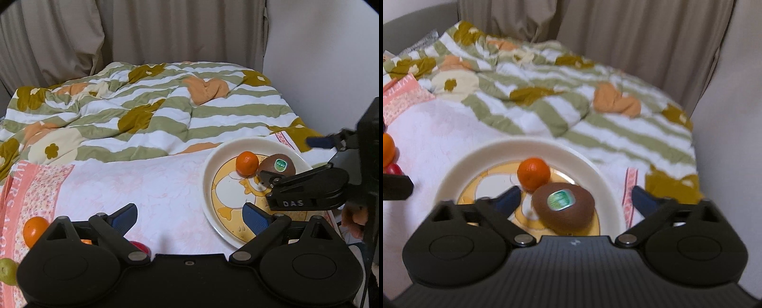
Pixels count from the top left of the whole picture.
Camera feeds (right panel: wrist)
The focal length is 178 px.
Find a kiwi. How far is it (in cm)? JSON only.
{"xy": [563, 206], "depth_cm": 14.9}
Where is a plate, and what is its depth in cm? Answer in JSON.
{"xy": [454, 170], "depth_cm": 16.2}
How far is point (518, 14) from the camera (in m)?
0.98
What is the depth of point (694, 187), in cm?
39.1
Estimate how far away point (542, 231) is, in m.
0.17
